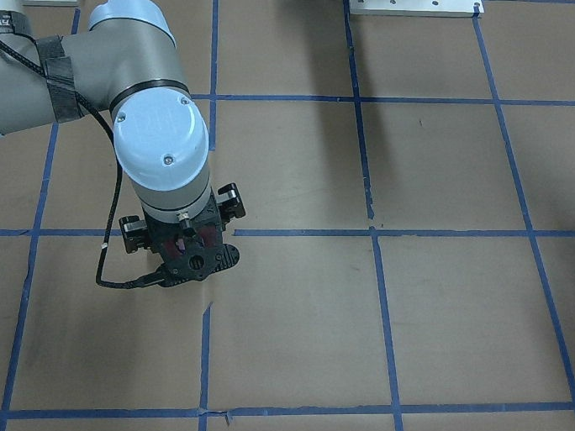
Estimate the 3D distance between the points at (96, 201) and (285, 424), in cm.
40.6
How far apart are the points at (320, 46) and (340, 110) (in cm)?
13.5
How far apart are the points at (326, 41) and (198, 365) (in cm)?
58.3
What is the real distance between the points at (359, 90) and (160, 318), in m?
0.49
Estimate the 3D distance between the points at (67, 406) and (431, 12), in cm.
87.3
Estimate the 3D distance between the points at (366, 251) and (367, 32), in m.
0.41
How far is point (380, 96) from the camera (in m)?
0.99
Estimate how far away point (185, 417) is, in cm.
72.9
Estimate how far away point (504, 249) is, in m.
0.86
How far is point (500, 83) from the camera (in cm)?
101.3
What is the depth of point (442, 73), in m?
1.02
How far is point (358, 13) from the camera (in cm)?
107.6
